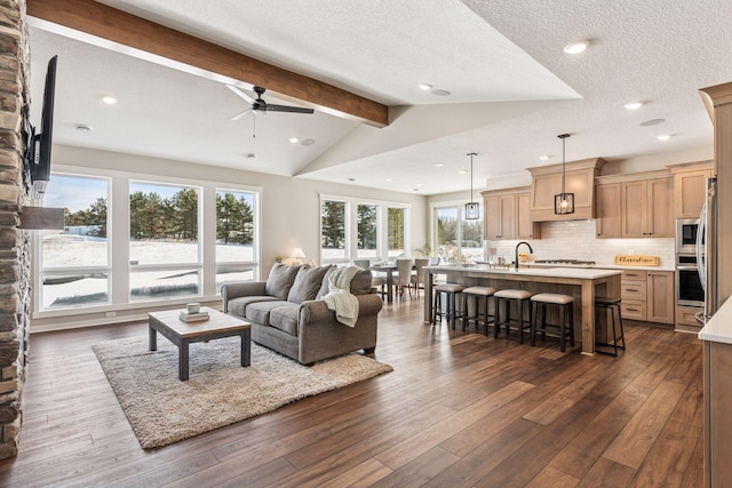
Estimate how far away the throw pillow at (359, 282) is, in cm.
427.7
